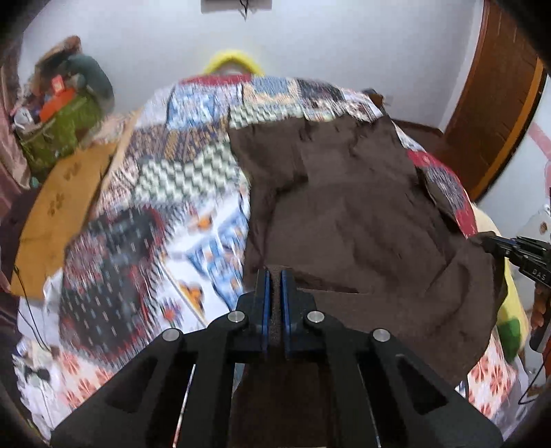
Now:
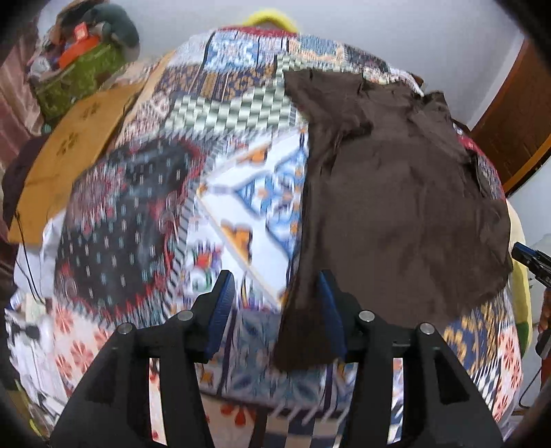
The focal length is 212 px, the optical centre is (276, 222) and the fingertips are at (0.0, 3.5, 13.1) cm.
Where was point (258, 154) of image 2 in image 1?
[204, 221]
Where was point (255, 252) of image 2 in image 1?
[205, 305]
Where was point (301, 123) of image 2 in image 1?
[243, 182]
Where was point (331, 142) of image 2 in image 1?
[266, 200]
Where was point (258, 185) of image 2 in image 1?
[205, 250]
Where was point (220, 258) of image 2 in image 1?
[180, 311]
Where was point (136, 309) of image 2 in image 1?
[126, 352]
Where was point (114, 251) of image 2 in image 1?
[104, 308]
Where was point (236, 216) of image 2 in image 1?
[190, 277]
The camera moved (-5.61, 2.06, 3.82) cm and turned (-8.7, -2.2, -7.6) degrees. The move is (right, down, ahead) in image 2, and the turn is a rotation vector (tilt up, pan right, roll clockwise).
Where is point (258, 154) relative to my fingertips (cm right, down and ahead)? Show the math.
Match in image 1: (204, 221)
Lens distortion: small
With the camera's turn undone = (204, 221) rotated by (8.7, 2.2, 7.6) degrees = (215, 180)
Parallax in x = 215 - 258 = -43 px
Pixels from centre = 215 - 276 = -61 px
Depth = (focal length * move right - pixels from centre * move ahead) / parallax = (212 * (-5.61) - (-61) * 3.82) / (-43) = (-1189.32 - (-233.02)) / (-43) = -956.3 / (-43) = 22.2 cm
Right of the camera ≈ -2.0 cm
Down from the camera ≈ -7.4 cm
Offset = (right, down, depth) - fingertips = (-2.0, -7.4, 22.2) - (0.0, 3.5, 13.1) = (-2.0, -10.9, 9.1) cm
Would the fingertips close on that exact spot? no
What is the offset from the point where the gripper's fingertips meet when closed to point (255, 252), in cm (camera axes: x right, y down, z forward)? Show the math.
Match in image 1: (205, 305)
Lens distortion: too large to triangulate
Depth ≈ 16.9 cm
Right of the camera = (x - centre x) * depth / focal length = (255 - 276) * 16.9 / 212 = -1.7 cm
Down from the camera = (y - centre y) * depth / focal length = (252 - 222) * 16.9 / 212 = 2.4 cm
Offset = (right, down, depth) - fingertips = (-1.7, 2.4, 16.9) - (0.0, 3.5, 13.1) = (-1.7, -1.1, 3.8) cm
Would the fingertips close on that exact spot? no
